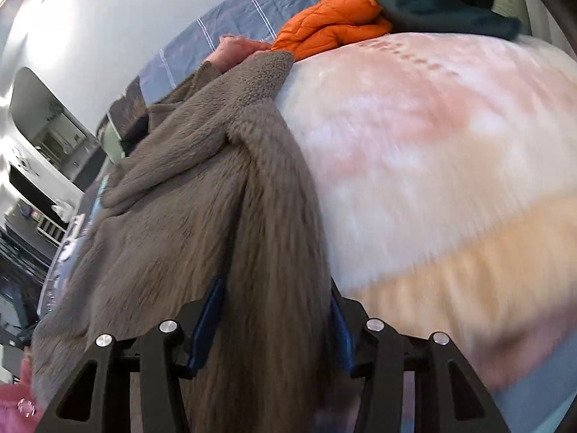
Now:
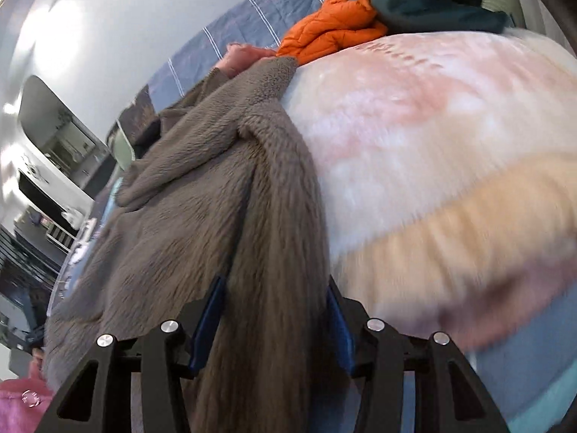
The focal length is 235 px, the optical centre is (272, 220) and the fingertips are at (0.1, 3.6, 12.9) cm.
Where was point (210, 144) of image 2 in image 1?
[197, 148]
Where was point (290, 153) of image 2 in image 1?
[284, 167]
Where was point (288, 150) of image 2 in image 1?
[283, 163]
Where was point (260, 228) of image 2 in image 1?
[252, 253]
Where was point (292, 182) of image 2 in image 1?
[287, 201]
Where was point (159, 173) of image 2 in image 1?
[145, 176]
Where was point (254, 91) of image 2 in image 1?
[246, 90]
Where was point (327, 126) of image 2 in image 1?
[328, 135]
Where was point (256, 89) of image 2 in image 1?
[249, 87]
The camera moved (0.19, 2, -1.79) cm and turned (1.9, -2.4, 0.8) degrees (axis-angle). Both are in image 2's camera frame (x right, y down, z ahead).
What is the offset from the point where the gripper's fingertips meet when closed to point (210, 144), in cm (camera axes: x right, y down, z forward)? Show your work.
In image 1: (197, 148)
Lens distortion: small
With the camera's turn undone = (197, 148) rotated by (-1.9, 2.4, -0.8) degrees = (207, 158)
Disparity in y = 158 - 144 = 14 px
Pixels from centre = 158 - 220 = -62 px
Depth = (focal length × move down - pixels from centre × move ahead) / disparity = (235 × 2 - (-62) × (-1.79)) / 14 = (470 - 110.98) / 14 = 359.02 / 14 = 25.6 cm
Right of the camera ≈ -7.2 cm
Down from the camera ≈ -8.8 cm
Offset = (right, down, depth) - fingertips = (-7.2, -8.8, 25.6) - (0.1, 3.6, 12.9) = (-7.3, -12.4, 12.7) cm
Between the fingers? no
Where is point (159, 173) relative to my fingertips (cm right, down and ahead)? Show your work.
In image 1: (145, 176)
Lens distortion: large, but it has little effect on this depth
With the camera's turn undone = (145, 176) rotated by (-1.9, 2.4, -0.8) degrees = (158, 187)
Disparity in y = 187 - 173 = 14 px
Pixels from centre = 187 - 220 = -33 px
Depth = (focal length × move down - pixels from centre × move ahead) / disparity = (235 × 2 - (-33) × (-1.79)) / 14 = (470 - 59.07) / 14 = 410.93 / 14 = 29.4 cm
Right of the camera ≈ -15.6 cm
Down from the camera ≈ -6.5 cm
Offset = (right, down, depth) - fingertips = (-15.6, -6.5, 29.4) - (0.1, 3.6, 12.9) = (-15.7, -10.1, 16.5) cm
Between the fingers? no
